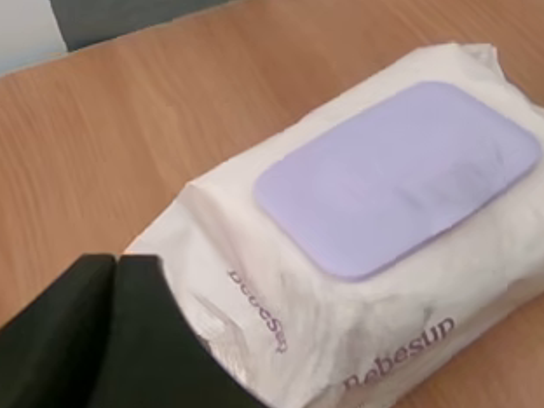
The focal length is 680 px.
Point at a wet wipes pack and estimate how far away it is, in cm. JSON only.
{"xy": [353, 248], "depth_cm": 25.5}
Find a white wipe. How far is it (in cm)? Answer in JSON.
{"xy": [330, 349], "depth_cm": 24.0}
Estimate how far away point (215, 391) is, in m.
0.075
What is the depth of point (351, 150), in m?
0.289
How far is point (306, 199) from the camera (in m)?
0.275
